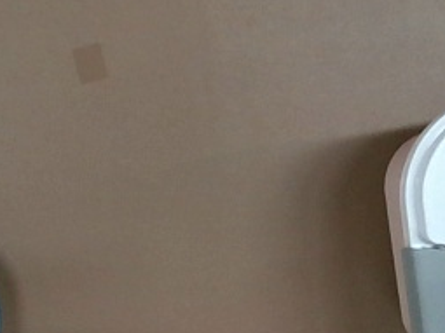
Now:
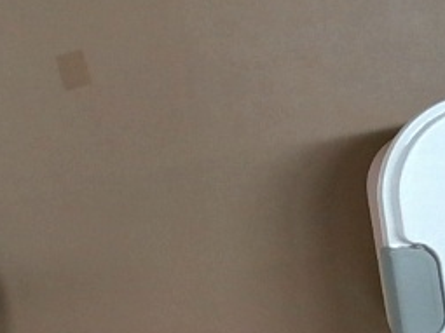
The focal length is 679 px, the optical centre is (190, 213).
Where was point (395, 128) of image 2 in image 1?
[415, 127]
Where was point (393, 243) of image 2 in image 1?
[415, 243]
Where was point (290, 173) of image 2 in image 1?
[307, 171]
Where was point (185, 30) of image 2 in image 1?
[204, 24]
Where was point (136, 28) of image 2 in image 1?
[154, 22]
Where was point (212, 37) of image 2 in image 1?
[230, 32]
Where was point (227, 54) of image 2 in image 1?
[246, 50]
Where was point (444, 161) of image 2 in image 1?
out of view
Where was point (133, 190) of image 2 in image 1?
[148, 186]
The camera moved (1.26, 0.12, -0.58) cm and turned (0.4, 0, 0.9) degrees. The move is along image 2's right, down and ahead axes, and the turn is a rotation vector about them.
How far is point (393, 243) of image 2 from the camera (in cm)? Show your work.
Same point in image 1: (415, 243)
Lens distortion: small
With the camera's turn undone = (415, 243) rotated by (-0.4, 0, -0.9) degrees = (416, 244)
Disparity in x = 416 - 393 = 23 px
Pixels from centre = 416 - 190 = 226 px
Depth = (focal length * move right - pixels from centre * move ahead) / disparity = (679 * 1.26 - 226 * (-0.58)) / 23 = (855.54 - (-131.08)) / 23 = 986.62 / 23 = 42.9 cm
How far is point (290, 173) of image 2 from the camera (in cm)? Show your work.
Same point in image 1: (307, 171)
Lens distortion: small
With the camera's turn undone = (307, 171) rotated by (-0.4, 0, -0.9) degrees = (306, 174)
Disparity in x = 306 - 290 = 16 px
Pixels from centre = 306 - 190 = 116 px
Depth = (focal length * move right - pixels from centre * move ahead) / disparity = (679 * 1.26 - 116 * (-0.58)) / 16 = (855.54 - (-67.28)) / 16 = 922.82 / 16 = 57.7 cm
